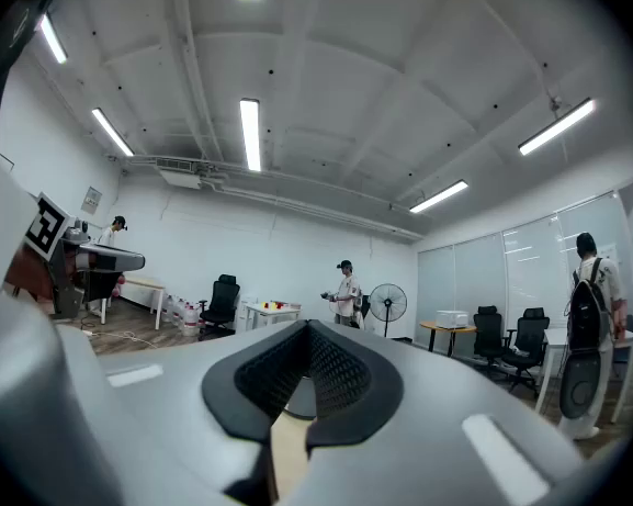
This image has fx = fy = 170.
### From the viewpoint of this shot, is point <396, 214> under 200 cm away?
Nope.

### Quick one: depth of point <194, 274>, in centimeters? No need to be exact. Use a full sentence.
Measured from the camera, point <194, 274> is 298 cm away.

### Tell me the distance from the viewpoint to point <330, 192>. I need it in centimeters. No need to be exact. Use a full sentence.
The distance between the lens and point <330, 192> is 412 cm.

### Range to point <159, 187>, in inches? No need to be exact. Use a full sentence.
Looking through the camera, point <159, 187> is about 118 in away.

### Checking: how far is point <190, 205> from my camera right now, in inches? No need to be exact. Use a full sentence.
Seen from the camera, point <190, 205> lies at a depth of 125 in.

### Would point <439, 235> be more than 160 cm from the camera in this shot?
Yep.

